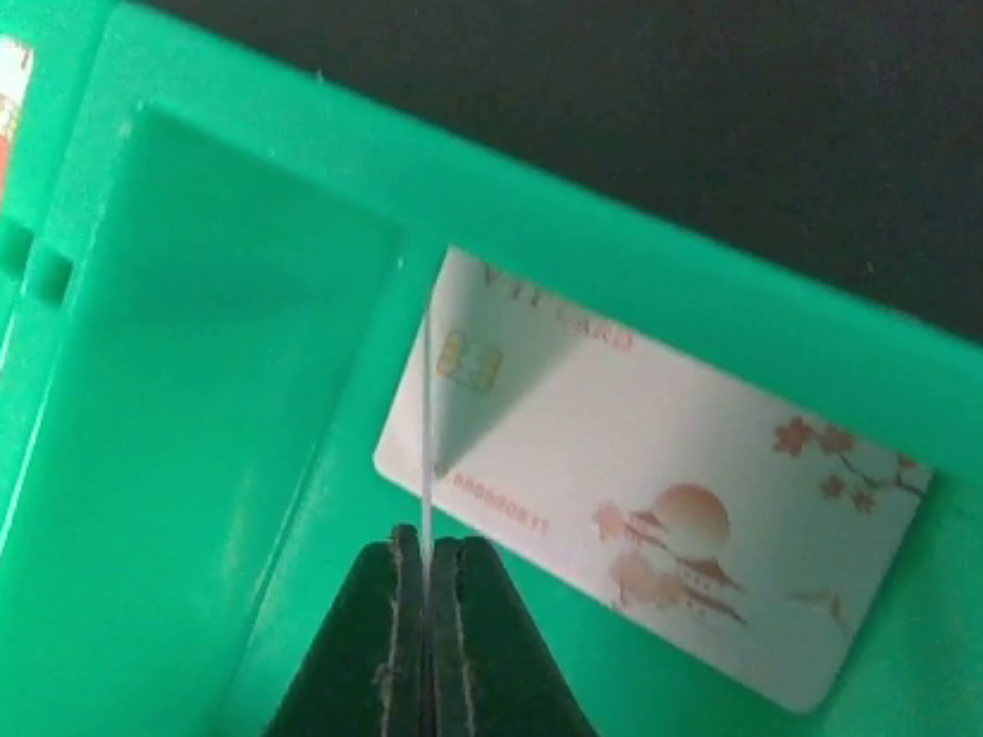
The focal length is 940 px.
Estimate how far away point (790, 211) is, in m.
0.15
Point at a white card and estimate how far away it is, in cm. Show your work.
Position in the image: (733, 523)
Edge pixels: (433, 382), (873, 595)
Size in pixels = sqrt((873 - 433)^2 + (595 - 382)^2) = 489 px
Physical size ≈ 7.9 cm
Depth = focal length * physical size / size in pixels = 940 * 7.9 / 489 = 15.2 cm
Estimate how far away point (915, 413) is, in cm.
7.4
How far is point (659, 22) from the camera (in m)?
0.16
